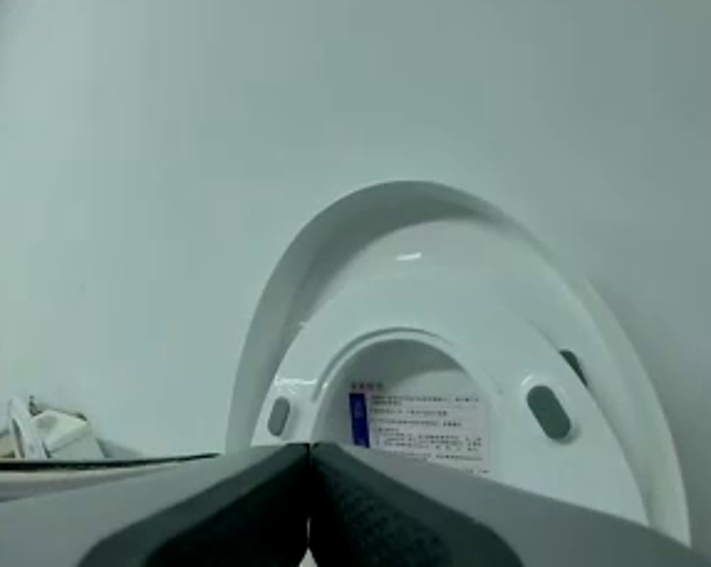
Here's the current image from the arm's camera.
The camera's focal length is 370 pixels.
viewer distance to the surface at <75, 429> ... 28.4in
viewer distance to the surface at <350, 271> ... 14.5in
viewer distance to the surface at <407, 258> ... 13.5in
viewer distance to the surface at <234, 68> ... 16.1in
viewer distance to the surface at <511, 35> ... 11.0in
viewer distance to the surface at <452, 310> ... 12.6in
